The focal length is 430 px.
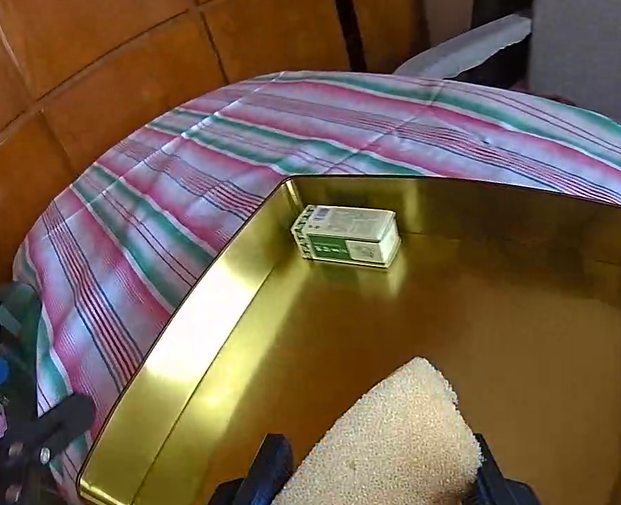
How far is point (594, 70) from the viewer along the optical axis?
2.290 feet

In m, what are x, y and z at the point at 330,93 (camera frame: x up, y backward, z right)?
(0.224, -0.576, 0.021)

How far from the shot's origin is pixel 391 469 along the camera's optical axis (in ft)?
0.283

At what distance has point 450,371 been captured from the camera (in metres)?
0.228

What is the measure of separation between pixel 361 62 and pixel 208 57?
1.518 feet

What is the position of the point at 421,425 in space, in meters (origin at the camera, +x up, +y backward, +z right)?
(-0.040, -0.091, 0.025)

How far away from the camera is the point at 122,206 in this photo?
0.530 m

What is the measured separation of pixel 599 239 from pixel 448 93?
290 mm

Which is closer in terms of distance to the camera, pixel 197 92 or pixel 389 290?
pixel 389 290

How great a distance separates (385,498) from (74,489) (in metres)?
0.281

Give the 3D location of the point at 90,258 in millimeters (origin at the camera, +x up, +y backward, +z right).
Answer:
(3, -464, -262)

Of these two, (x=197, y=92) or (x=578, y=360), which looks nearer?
(x=578, y=360)

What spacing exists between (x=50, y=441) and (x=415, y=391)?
149mm

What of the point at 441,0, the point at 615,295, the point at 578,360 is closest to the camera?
the point at 578,360

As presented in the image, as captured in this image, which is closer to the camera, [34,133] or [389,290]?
[389,290]

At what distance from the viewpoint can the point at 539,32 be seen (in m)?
0.760

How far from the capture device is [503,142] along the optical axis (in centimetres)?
38.2

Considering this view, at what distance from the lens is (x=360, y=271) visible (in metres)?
0.309

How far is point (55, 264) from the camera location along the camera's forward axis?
0.481 m

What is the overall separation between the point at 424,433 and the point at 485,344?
0.164 m

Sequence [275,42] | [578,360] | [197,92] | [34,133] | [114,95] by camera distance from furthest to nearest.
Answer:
[275,42] > [197,92] > [114,95] > [34,133] > [578,360]

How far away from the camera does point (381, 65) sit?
117.8cm

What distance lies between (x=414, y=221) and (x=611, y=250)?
0.145 m
